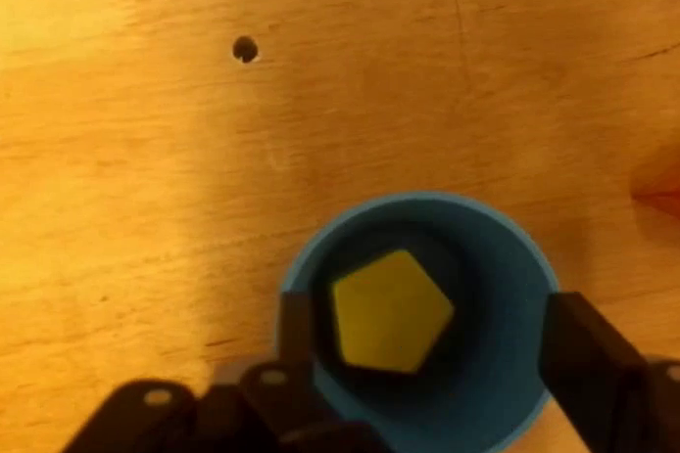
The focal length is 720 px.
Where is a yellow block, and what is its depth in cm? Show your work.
Location: (390, 313)
Endpoints: (348, 273), (421, 361)
Size in the image = √((421 - 348)² + (361 - 273)²) = 114 px
True size ≈ 3.9 cm
Depth = focal length · true size / size in the image = 720 · 3.9 / 114 = 24.6 cm
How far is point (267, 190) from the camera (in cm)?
28.6
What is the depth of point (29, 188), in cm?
29.0
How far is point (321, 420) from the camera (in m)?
0.109
